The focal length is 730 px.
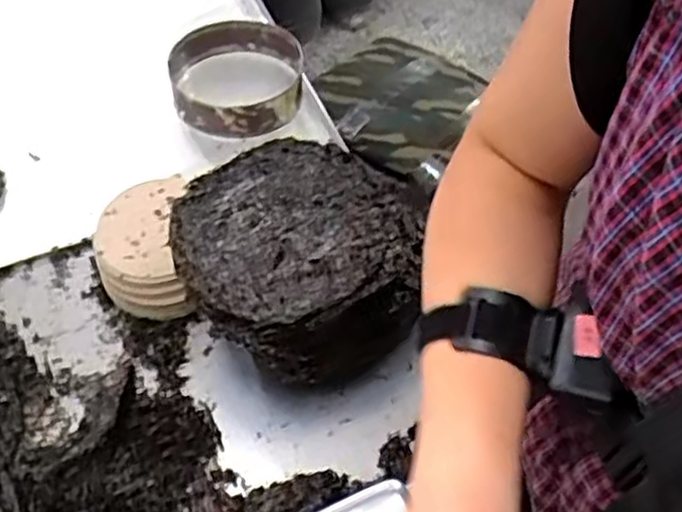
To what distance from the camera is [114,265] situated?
2.517ft

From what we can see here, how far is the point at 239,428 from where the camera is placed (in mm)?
712

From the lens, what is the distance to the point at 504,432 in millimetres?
372

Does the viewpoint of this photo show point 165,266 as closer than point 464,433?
No

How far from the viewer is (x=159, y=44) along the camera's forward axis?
4.492 ft

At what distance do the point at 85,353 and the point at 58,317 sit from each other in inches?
2.31

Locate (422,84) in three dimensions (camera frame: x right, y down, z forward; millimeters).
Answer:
(138, -292, 1255)

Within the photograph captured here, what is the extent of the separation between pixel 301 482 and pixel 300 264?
20.0 centimetres

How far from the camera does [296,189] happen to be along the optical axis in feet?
2.28

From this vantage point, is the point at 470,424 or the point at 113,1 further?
the point at 113,1

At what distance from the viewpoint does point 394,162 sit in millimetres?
1147

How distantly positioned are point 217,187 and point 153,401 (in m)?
0.22

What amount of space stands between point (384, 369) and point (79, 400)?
0.31m

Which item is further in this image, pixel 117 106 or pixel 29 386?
pixel 117 106

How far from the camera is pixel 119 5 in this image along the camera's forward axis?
49.43 inches

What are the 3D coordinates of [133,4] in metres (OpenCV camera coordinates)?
(-0.364, -0.442, 1.270)

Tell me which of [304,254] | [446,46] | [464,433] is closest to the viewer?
[464,433]

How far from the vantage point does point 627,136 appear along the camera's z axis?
306 millimetres

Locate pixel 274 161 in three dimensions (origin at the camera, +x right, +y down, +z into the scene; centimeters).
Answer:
(-6.5, -9.2, 71.4)

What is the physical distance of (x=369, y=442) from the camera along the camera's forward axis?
708mm

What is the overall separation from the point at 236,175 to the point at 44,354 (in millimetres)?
285

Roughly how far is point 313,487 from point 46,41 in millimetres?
941

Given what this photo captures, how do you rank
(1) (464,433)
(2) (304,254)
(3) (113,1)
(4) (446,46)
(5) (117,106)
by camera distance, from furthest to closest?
(4) (446,46) > (5) (117,106) > (3) (113,1) > (2) (304,254) > (1) (464,433)
